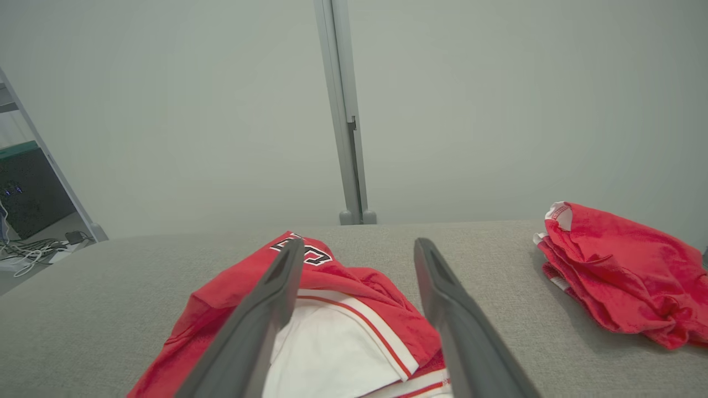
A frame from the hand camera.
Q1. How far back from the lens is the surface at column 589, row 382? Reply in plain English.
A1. In camera coordinates, the surface at column 589, row 382 has a depth of 20.6cm.

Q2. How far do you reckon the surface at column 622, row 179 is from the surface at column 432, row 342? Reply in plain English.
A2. A straight line from the surface at column 622, row 179 to the surface at column 432, row 342 would be 77.0cm long.

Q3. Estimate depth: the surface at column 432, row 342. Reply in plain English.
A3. In camera coordinates, the surface at column 432, row 342 has a depth of 21.3cm.

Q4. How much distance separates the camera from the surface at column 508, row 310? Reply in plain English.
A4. The surface at column 508, row 310 is at a depth of 27.5cm.

